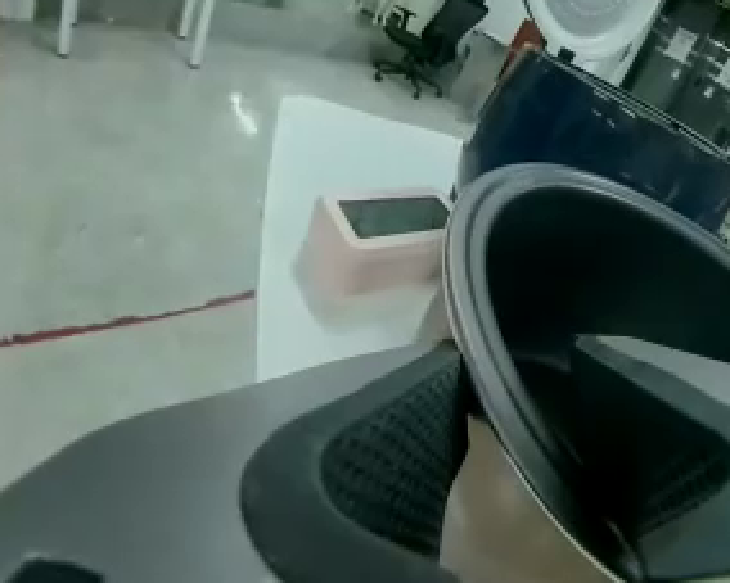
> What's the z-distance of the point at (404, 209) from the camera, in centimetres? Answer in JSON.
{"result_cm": 34}
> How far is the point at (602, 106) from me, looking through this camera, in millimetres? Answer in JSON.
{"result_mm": 222}
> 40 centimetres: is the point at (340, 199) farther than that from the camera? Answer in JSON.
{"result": false}
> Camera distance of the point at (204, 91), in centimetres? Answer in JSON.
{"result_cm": 202}
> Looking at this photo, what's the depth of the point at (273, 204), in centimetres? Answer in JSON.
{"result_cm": 37}
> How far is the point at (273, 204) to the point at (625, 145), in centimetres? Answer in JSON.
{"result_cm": 31}
